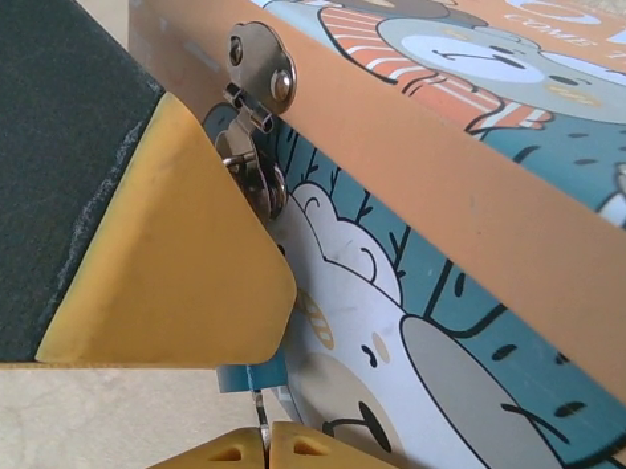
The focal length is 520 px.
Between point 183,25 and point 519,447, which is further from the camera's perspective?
point 183,25

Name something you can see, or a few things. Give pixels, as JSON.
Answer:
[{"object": "key", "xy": [259, 411]}]

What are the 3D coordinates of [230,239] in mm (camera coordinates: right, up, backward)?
(-11, -1, -67)

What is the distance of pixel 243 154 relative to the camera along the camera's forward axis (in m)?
0.105

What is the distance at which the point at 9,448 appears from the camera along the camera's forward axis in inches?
7.67

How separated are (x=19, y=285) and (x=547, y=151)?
56mm

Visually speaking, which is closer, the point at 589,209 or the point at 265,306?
the point at 589,209

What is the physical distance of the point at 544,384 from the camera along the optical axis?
2.52 inches

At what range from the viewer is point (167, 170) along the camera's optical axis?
5.7 cm

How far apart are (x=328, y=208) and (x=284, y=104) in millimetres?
19

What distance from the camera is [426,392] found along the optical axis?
0.079 m

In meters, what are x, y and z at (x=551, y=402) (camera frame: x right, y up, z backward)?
(0.029, -0.020, -0.064)

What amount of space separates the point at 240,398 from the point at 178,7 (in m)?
0.132

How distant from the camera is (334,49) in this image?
7.2 centimetres

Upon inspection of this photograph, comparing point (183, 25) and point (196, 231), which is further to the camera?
point (183, 25)

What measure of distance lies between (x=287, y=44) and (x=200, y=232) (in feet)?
0.113

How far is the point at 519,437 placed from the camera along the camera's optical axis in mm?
67

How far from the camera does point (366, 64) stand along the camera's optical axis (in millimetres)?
70
